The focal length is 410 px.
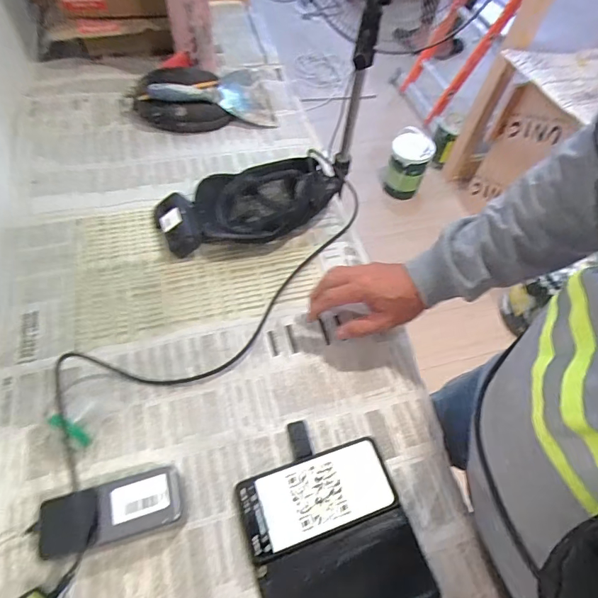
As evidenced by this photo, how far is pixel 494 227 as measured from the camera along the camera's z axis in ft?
1.44

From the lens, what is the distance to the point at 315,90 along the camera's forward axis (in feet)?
7.11

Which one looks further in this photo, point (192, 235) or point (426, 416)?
point (192, 235)

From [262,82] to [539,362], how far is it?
76.3cm

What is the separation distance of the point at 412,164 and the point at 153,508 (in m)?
1.64

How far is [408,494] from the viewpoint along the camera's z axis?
460 mm

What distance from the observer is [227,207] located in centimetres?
65.1

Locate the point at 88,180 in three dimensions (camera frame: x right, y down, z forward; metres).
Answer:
(-0.352, -0.198, 0.685)

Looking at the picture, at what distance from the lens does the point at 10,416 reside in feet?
1.58

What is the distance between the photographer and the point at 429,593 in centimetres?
41.1

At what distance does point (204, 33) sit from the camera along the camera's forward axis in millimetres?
779

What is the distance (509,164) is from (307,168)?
1.19 metres

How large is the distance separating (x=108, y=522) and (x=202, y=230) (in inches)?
15.35

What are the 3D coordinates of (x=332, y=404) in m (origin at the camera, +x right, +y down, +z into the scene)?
(0.042, 0.131, 0.513)

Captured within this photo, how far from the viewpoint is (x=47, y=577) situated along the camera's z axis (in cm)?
40.3

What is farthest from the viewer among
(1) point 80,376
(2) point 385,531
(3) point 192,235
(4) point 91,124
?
(4) point 91,124

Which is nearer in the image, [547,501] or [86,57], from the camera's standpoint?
[547,501]

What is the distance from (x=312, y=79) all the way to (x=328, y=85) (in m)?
0.10

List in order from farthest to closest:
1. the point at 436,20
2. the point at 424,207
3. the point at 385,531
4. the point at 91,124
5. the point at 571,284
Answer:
the point at 436,20 → the point at 424,207 → the point at 91,124 → the point at 385,531 → the point at 571,284

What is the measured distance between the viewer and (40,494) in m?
0.44

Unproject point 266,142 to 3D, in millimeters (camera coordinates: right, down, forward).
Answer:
(-62, -296, 776)

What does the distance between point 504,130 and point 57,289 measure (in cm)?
165.0
